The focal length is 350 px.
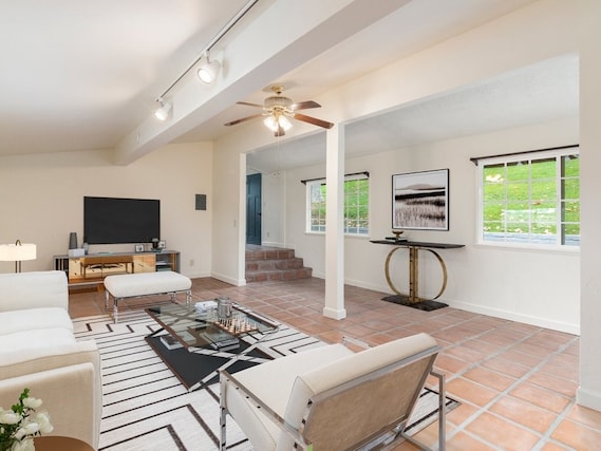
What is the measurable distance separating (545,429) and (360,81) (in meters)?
3.36

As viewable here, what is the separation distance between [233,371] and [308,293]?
301 centimetres

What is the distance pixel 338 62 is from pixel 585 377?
3145 millimetres

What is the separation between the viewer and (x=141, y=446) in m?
1.84

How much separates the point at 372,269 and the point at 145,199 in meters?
4.33

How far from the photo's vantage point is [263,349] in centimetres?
317

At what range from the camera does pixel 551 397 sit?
7.93 feet

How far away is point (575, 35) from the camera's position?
7.68ft

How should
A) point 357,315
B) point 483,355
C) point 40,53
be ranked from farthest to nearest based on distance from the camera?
point 357,315
point 483,355
point 40,53

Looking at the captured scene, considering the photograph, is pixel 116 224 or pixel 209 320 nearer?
pixel 209 320

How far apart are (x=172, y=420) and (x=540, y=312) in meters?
3.97

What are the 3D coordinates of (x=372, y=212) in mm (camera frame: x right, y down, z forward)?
(1225, -216, 6029)

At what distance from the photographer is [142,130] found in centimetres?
454

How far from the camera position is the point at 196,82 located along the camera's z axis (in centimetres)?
312

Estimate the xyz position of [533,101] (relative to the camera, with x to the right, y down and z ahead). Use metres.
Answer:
(2.39, -1.27, 3.64)

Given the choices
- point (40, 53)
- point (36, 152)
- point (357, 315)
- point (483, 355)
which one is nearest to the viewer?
point (40, 53)

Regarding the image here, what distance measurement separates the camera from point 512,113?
3931 millimetres

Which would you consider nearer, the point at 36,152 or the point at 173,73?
the point at 173,73

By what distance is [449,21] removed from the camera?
8.90 ft

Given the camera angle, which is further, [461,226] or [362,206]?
[362,206]

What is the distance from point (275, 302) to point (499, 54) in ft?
12.5

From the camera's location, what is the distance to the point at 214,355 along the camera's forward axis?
293cm

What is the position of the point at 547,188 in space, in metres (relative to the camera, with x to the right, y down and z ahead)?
(2.84, -0.42, 4.09)
